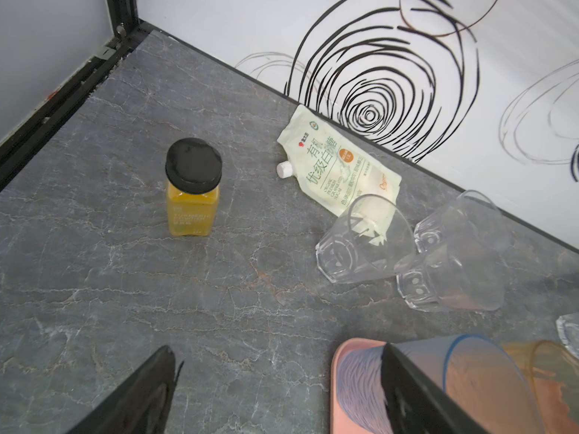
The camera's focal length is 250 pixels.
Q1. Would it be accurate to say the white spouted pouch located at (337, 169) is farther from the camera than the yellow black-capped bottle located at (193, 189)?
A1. yes

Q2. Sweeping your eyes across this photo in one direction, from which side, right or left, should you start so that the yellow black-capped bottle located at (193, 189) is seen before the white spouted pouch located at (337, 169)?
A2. left

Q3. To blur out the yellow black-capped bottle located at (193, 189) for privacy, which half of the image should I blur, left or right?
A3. left

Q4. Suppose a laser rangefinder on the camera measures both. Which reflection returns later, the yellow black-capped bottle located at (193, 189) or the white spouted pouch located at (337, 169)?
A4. the white spouted pouch

